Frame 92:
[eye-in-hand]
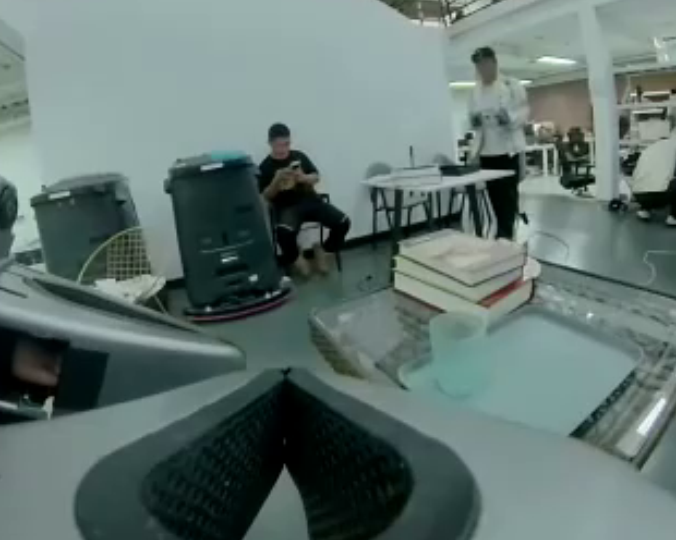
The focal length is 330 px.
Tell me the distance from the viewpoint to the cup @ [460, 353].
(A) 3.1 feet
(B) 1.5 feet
(B)
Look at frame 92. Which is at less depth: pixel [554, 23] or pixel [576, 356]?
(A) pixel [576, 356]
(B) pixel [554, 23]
(A)
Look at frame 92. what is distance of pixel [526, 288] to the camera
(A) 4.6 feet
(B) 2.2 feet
(B)
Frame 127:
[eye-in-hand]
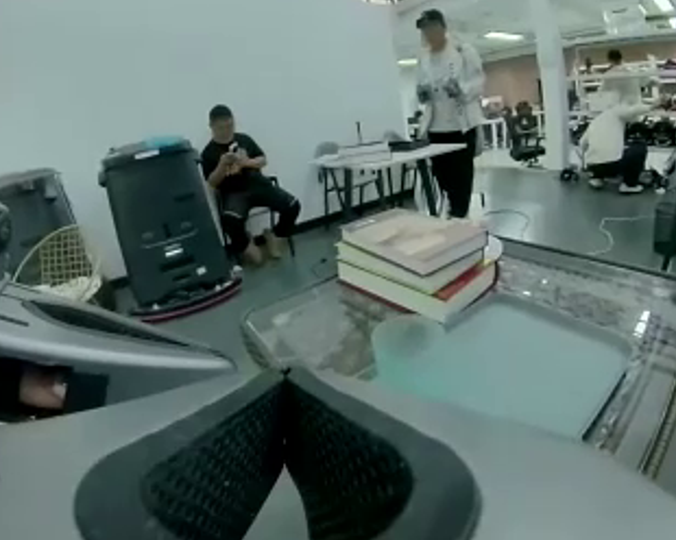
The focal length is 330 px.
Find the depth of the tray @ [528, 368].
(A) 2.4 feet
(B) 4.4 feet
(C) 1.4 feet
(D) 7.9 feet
(C)
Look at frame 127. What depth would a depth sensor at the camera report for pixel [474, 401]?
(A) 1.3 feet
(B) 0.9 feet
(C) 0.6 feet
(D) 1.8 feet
(A)
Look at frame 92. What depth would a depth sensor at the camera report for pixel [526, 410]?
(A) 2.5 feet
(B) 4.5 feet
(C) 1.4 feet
(C)
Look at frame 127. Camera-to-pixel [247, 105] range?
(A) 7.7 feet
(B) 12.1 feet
(A)
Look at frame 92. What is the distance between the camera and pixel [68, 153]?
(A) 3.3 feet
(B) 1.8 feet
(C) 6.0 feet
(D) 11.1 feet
(C)
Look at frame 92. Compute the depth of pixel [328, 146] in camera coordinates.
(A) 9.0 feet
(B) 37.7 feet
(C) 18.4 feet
(A)
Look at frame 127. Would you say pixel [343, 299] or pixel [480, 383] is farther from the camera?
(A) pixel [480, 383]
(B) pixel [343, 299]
(B)
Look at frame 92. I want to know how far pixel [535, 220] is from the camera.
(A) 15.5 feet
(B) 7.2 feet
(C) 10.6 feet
(C)
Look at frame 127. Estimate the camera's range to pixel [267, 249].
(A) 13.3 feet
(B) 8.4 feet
(B)
